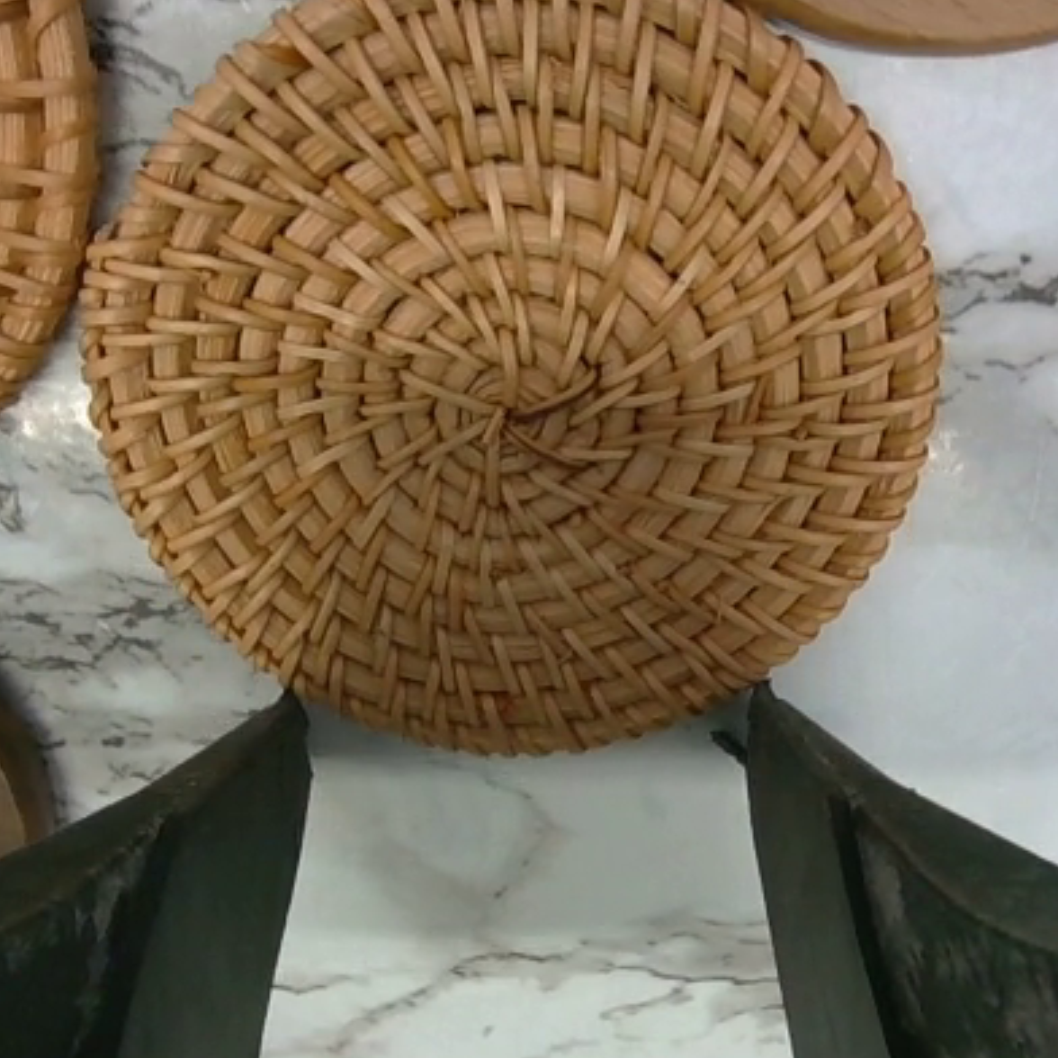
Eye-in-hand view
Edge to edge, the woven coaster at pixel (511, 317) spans 9.3 cm.
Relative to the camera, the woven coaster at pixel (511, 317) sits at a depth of 11.7 cm.
